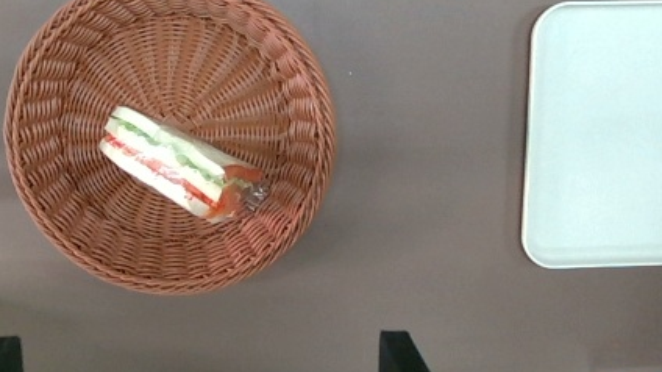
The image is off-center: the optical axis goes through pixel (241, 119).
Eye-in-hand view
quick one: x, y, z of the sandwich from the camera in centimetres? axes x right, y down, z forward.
(-5.2, 3.6, 50.0)
